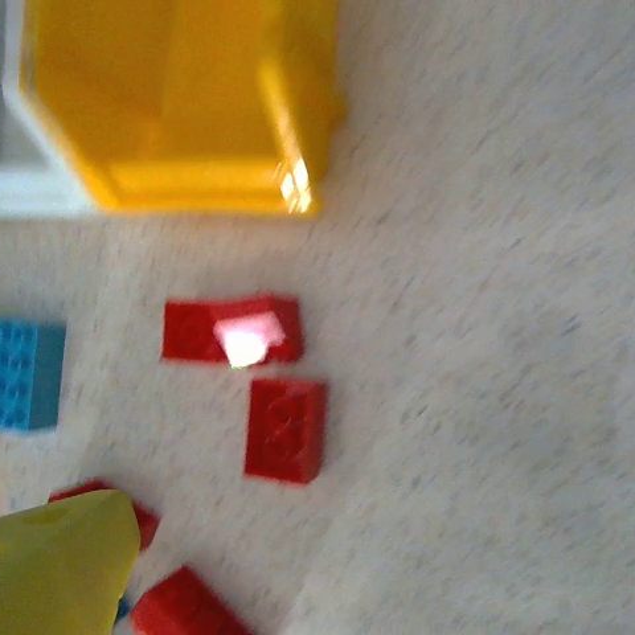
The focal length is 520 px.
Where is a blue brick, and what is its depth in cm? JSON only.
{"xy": [17, 384], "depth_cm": 28.7}
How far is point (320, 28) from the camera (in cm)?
23.5
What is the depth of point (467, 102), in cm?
24.4
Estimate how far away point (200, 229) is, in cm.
28.3
